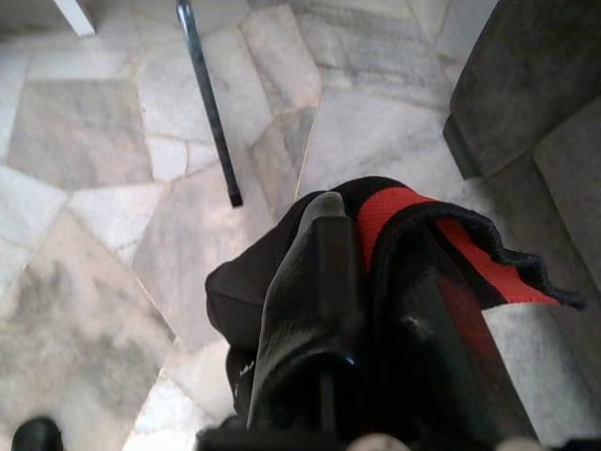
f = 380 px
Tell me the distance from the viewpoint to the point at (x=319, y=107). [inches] 31.8
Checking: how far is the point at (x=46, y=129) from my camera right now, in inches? 29.9
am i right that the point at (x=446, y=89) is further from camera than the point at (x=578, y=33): Yes
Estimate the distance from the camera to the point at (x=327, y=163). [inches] 30.3
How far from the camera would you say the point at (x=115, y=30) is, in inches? 33.1
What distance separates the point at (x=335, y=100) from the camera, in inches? 32.1
